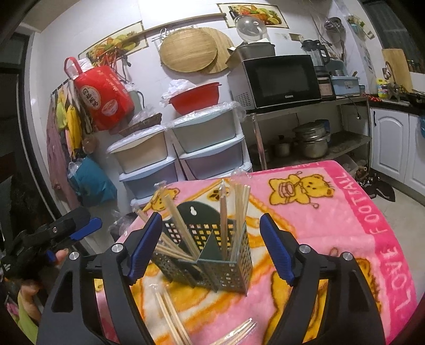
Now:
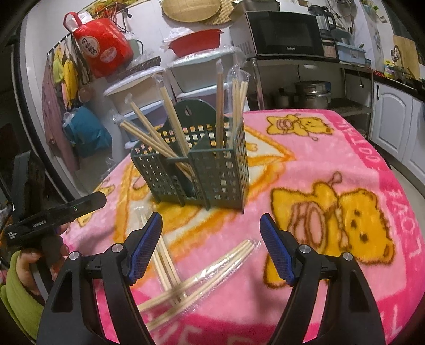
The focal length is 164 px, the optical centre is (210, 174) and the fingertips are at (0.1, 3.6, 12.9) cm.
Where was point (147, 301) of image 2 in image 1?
out of view
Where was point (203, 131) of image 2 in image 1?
[209, 229]
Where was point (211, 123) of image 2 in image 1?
[215, 223]
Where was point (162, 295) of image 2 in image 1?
out of view
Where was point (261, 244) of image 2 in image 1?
[261, 322]
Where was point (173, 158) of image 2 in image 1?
[184, 259]
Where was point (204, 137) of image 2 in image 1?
[210, 238]
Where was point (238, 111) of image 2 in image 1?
[242, 217]
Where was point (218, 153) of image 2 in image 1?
[223, 264]
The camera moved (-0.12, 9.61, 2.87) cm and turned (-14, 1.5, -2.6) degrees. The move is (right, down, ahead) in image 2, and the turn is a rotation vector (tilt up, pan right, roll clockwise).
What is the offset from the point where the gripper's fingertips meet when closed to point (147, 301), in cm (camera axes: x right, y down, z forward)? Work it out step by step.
In image 1: out of view, so can't triangulate
Estimated depth ≈ 14.1 cm
Right of the camera ≈ -7.7 cm
Down from the camera ≈ 15.4 cm
From the fingertips = (right, down, depth) - fingertips = (-7.7, 15.4, 14.1) - (0.1, 3.6, 12.9) = (-7.8, 11.8, 1.2) cm
Between the fingers? no
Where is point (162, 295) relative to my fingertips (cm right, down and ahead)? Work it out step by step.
In image 1: out of view, so can't triangulate
Estimated depth ≈ 14.9 cm
Right of the camera ≈ -5.8 cm
Down from the camera ≈ 14.5 cm
From the fingertips = (right, down, depth) - fingertips = (-5.8, 14.5, 14.9) - (0.1, 3.6, 12.9) = (-5.9, 10.9, 2.0) cm
Between the fingers? no
